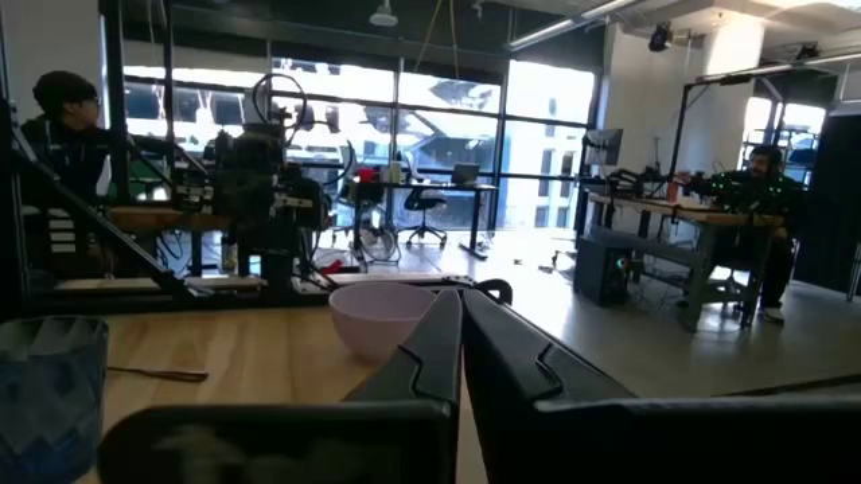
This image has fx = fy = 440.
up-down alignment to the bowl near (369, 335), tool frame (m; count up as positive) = -0.238
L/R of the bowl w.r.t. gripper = left
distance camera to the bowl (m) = 0.529
